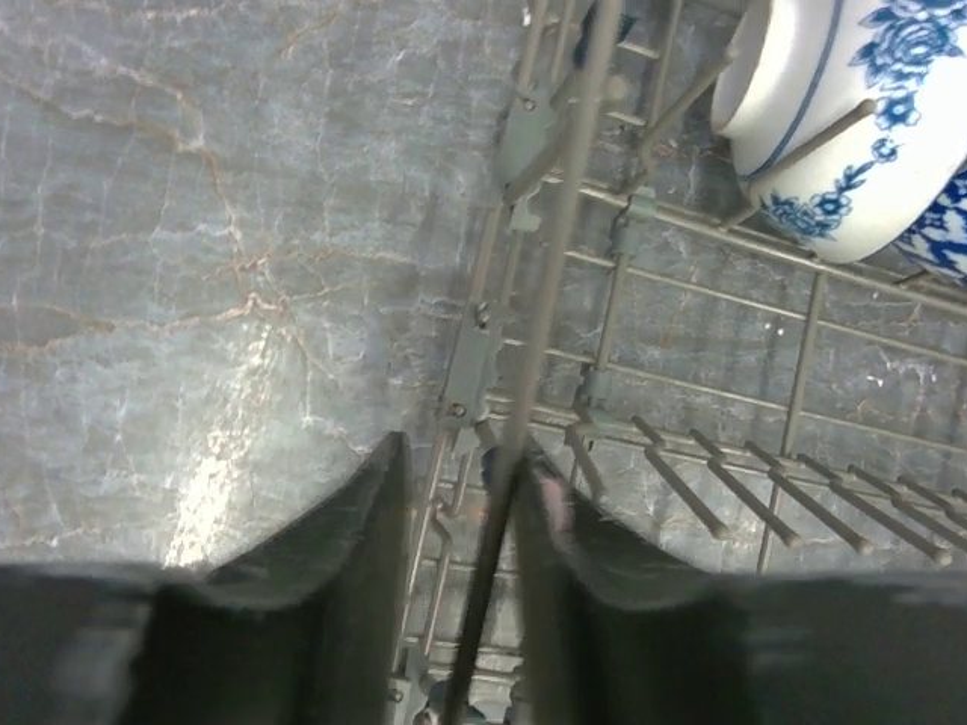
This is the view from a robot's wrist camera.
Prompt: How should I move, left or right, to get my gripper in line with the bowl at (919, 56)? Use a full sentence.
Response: Measured against the claw, the bowl at (919, 56) lies right.

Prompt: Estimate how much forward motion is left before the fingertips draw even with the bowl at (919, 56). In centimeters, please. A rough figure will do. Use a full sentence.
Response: To be level with the bowl at (919, 56), the gripper must still advance 10 cm.

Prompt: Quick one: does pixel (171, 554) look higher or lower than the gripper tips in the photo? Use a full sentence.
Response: In the photo, pixel (171, 554) appears lower than the gripper tips.

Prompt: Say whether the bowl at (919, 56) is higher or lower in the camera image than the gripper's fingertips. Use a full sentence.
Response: The bowl at (919, 56) is higher in the camera image.

